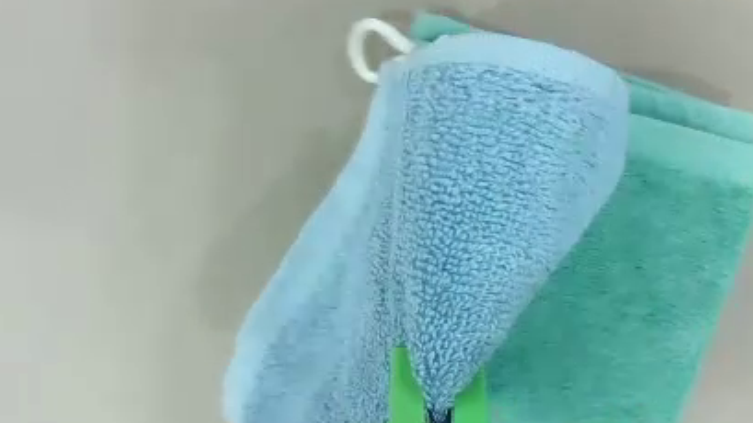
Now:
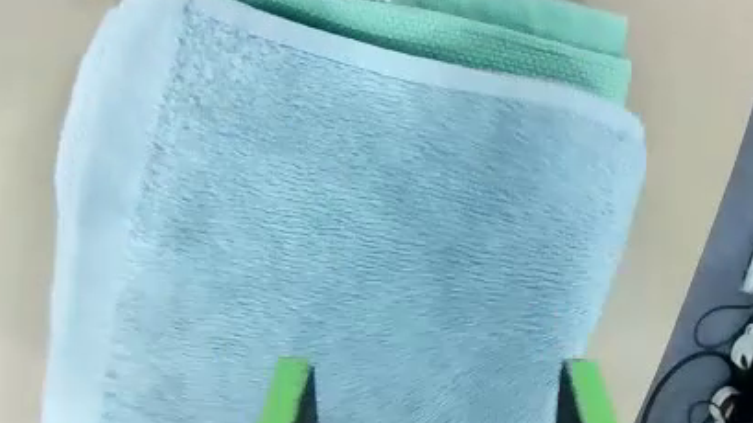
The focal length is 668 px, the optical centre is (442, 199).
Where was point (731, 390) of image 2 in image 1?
out of view
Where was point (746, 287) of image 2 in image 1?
out of view
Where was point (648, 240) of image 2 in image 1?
out of view
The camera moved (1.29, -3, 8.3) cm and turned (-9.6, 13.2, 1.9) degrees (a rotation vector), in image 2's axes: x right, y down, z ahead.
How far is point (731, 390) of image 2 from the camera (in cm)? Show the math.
In image 1: out of view, so can't triangulate
Depth ~ 141.1 cm
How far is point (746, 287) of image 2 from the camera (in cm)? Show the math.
In image 1: out of view, so can't triangulate
Depth ~ 140.2 cm
